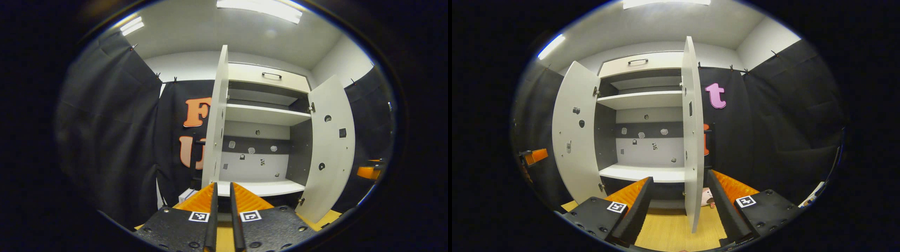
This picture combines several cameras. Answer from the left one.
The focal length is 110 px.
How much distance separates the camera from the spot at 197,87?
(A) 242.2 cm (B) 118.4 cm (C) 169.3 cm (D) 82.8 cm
D
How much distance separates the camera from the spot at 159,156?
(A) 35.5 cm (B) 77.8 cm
B
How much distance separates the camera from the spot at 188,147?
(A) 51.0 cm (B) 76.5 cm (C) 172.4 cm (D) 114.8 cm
B
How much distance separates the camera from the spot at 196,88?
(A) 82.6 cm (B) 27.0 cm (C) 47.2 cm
A
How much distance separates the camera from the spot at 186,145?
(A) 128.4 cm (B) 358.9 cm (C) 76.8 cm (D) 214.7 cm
C
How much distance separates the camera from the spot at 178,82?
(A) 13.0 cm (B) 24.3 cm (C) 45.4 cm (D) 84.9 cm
D
